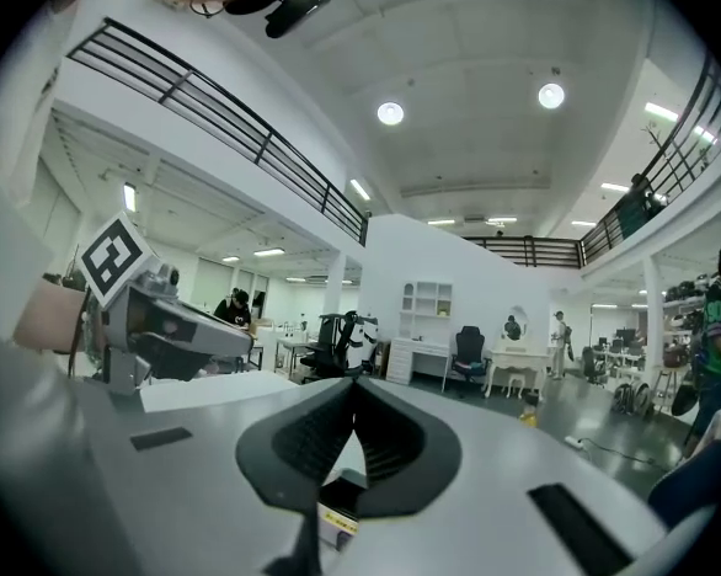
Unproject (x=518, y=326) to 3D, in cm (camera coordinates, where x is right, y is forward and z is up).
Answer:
(282.5, 268.2, -69.8)

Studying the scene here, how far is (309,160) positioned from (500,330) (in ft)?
16.275

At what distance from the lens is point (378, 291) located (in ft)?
13.084

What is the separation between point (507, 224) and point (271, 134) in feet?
27.746

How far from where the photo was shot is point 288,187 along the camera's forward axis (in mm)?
2688

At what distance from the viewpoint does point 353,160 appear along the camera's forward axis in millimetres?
4420

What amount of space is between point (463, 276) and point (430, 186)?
176.45 inches

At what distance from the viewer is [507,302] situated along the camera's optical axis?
2876 mm

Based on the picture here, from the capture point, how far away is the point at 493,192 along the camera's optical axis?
17.063 feet

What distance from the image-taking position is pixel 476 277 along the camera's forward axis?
3.196 metres

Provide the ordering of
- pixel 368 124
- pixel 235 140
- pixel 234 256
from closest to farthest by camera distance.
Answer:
pixel 235 140 → pixel 368 124 → pixel 234 256

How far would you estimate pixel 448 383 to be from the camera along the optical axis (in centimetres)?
301.1

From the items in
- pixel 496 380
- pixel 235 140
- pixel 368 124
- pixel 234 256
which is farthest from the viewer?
pixel 234 256

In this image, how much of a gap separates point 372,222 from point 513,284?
341.0 cm

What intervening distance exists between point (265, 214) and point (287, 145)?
131.9 centimetres

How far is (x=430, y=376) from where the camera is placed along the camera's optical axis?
3.367 metres

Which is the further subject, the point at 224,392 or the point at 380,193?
the point at 380,193

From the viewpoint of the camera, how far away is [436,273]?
3541 mm

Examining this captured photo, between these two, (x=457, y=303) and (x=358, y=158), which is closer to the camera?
(x=457, y=303)

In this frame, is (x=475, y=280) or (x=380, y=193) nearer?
(x=475, y=280)

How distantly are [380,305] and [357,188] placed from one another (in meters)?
4.519

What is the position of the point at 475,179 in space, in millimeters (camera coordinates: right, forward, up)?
(3887, 5122, 3679)

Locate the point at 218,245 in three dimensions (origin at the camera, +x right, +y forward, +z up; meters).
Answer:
(-3.925, 4.310, 1.170)
